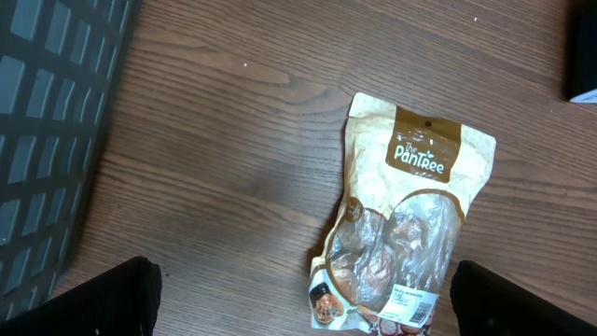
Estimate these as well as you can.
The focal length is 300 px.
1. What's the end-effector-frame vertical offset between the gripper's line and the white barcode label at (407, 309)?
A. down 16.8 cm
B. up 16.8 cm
A. down 16.8 cm
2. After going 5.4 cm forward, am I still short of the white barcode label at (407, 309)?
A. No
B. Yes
B. Yes
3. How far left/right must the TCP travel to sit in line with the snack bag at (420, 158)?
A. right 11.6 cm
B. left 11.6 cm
A. right 11.6 cm
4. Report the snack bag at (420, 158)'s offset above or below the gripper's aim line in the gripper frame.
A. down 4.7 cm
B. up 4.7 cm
A. down 4.7 cm
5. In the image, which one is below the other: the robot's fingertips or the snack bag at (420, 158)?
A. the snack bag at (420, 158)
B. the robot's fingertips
B. the robot's fingertips
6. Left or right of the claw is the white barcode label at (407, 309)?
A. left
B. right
B. right
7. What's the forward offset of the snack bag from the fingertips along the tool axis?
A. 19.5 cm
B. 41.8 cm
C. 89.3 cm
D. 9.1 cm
A. 19.5 cm
